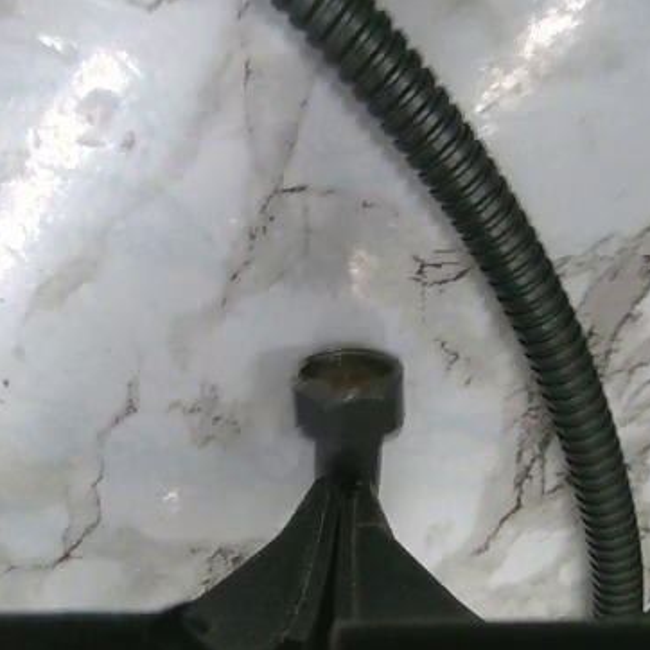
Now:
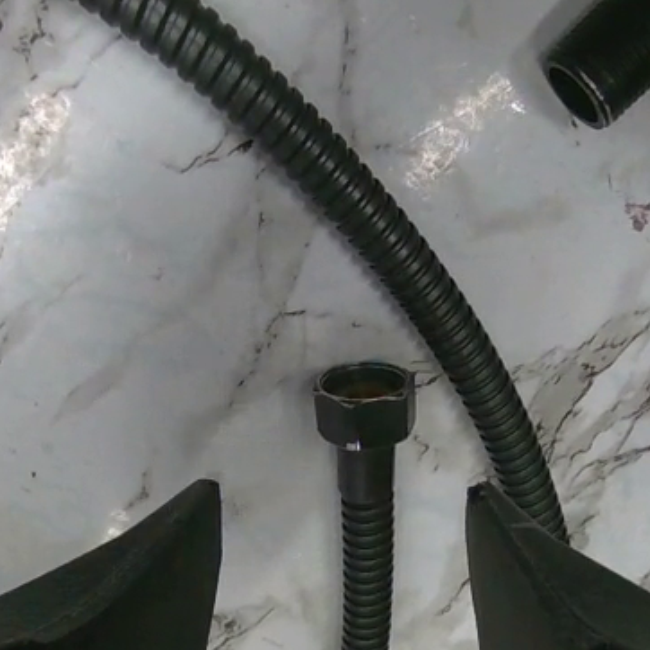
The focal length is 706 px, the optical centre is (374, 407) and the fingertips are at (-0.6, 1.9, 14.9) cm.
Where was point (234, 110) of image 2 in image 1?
out of view
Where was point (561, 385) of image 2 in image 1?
[617, 281]
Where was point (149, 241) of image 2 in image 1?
[117, 100]
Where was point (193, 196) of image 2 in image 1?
[164, 42]
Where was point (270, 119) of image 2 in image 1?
out of view
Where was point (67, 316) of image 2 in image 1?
[27, 195]
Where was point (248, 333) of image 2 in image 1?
[240, 214]
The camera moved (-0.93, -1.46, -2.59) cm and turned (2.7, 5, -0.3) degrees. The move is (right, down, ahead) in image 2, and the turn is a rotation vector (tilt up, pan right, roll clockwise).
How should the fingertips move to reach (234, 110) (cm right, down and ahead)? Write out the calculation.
Match in image 1: out of view, so can't triangulate
Depth ~ 13.6 cm
Right of the camera = (x - centre x) * depth / focal length = (234 - 374) * 13.6 / 706 = -2.7 cm
Down from the camera = (y - centre y) * depth / focal length = (110 - 407) * 13.6 / 706 = -5.7 cm
Offset = (right, down, depth) - fingertips = (-2.7, -5.7, 13.6) - (-0.6, 1.9, 14.9) = (-2.1, -7.6, -1.3) cm
If I closed now, would that point be between the fingertips? no
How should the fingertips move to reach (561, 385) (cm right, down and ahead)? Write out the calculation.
Match in image 1: (617, 281)
Lens distortion: small
With the camera's turn undone = (617, 281) rotated by (-2.7, -5, 0.3) degrees = (549, 319)
Disparity in y = 319 - 385 = -66 px
Pixels from centre = 319 - 407 = -88 px
Depth = (focal length * move down - pixels from centre * move ahead) / disparity = (706 * (-1.46) - (-88) * (-2.59)) / (-66) = (-1030.76 - 227.92) / (-66) = -1258.68 / (-66) = 19.1 cm
Right of the camera = (x - centre x) * depth / focal length = (561 - 374) * 19.1 / 706 = 5.1 cm
Down from the camera = (y - centre y) * depth / focal length = (385 - 407) * 19.1 / 706 = -0.6 cm
Offset = (right, down, depth) - fingertips = (5.1, -0.6, 19.1) - (-0.6, 1.9, 14.9) = (5.7, -2.5, 4.2) cm
If I closed now, would that point be between the fingertips? no
